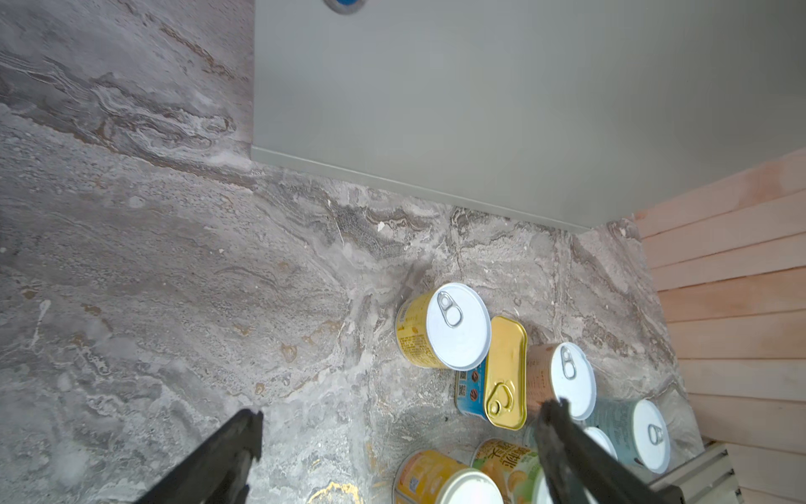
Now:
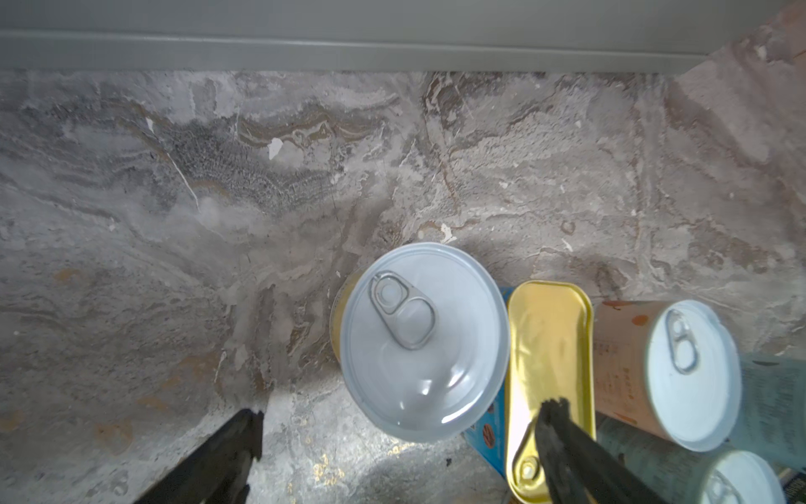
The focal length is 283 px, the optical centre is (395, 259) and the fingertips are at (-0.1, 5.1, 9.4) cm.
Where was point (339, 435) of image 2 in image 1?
[392, 385]
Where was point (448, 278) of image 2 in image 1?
[467, 301]
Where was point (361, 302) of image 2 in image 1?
[434, 301]
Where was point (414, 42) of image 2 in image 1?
[452, 193]
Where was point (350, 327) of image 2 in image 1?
[429, 310]
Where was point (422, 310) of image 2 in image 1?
[457, 312]
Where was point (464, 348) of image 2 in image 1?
[472, 333]
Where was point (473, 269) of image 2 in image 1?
[477, 300]
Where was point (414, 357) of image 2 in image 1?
[452, 330]
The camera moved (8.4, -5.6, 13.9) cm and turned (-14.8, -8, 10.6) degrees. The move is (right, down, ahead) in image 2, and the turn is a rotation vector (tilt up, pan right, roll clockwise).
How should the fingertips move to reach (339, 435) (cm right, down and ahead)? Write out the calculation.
Match in image 1: (392, 385)
Lens distortion: small
Corrected for the turn = (392, 385) rotated by (14.8, 8, -10.6) degrees = (446, 301)
Disparity in y = 301 - 435 = -134 px
Pixels from centre = 301 - 259 = 42 px
Depth = (focal length * move down - pixels from centre * move ahead) / disparity = (283 * (-5.6) - 42 * 13.9) / (-134) = (-1584.8 - 583.8) / (-134) = -2168.6 / (-134) = 16.2 cm
Right of the camera: about -3.2 cm
Down from the camera: about 9.4 cm
From the fingertips = (right, down, depth) - fingertips = (-3.2, 9.4, 16.2) - (-0.1, 5.1, 9.4) = (-3.1, 4.3, 6.8) cm
Between the fingers? no
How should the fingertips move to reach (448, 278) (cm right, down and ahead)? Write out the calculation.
Match in image 1: (467, 301)
Lens distortion: small
Corrected for the turn = (467, 301) rotated by (14.8, 8, -10.6) degrees = (511, 210)
Disparity in y = 210 - 278 = -68 px
Pixels from centre = 210 - 259 = -49 px
Depth = (focal length * move down - pixels from centre * move ahead) / disparity = (283 * (-5.6) - (-49) * 13.9) / (-68) = (-1584.8 - (-681.1)) / (-68) = -903.7 / (-68) = 13.3 cm
Right of the camera = (x - centre x) * depth / focal length = (448 - 395) * 13.3 / 283 = 2.5 cm
Down from the camera = (y - centre y) * depth / focal length = (278 - 259) * 13.3 / 283 = 0.9 cm
From the fingertips = (right, down, depth) - fingertips = (2.5, 0.9, 13.3) - (-0.1, 5.1, 9.4) = (2.6, -4.2, 3.9) cm
Between the fingers? no
